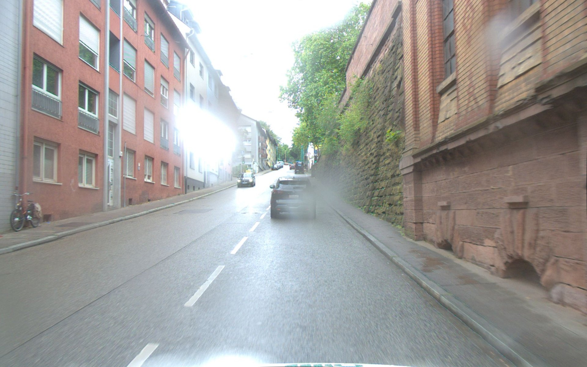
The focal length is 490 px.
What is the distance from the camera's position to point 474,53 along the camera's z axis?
8.60 meters

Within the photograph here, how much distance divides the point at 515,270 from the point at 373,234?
6.86 m

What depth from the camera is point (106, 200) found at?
22804 millimetres

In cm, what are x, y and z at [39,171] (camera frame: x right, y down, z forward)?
(-1007, -33, 1923)

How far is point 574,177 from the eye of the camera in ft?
18.5

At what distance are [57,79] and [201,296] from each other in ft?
50.9

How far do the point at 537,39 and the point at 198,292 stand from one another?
5788 mm

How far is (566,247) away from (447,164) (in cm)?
443

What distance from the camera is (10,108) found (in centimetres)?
1533

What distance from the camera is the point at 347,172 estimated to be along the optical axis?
3243 centimetres

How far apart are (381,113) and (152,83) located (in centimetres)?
1569

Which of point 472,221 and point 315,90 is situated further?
point 315,90

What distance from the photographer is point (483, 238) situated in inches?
328

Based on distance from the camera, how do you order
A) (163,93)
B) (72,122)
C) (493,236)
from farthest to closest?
(163,93), (72,122), (493,236)

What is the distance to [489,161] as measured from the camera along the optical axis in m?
8.00

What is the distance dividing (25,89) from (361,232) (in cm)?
1177

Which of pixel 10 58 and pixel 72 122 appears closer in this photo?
pixel 10 58

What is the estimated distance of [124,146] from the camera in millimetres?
25580

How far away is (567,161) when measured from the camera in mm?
5779

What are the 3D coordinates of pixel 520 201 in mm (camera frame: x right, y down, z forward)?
(3134, 279, 6957)

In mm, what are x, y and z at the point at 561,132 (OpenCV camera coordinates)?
(3139, -546, 5895)

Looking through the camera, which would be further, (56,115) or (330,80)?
(330,80)

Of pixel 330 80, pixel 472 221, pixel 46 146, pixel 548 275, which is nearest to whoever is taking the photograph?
pixel 548 275
